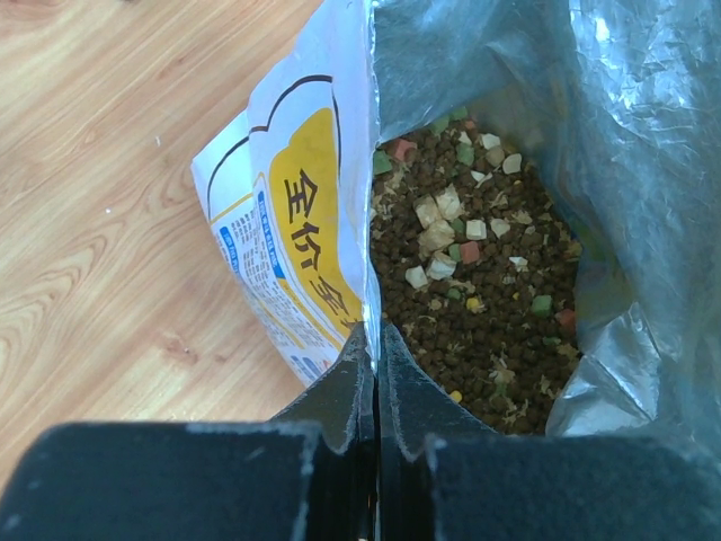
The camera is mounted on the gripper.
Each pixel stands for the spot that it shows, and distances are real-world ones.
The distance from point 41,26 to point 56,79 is 39 mm.
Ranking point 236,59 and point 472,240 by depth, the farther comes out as point 236,59.
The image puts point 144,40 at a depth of 373 mm.
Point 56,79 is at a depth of 365 mm.
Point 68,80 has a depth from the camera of 366 mm.
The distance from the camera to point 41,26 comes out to 363 mm.
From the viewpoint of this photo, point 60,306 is 367 mm away.
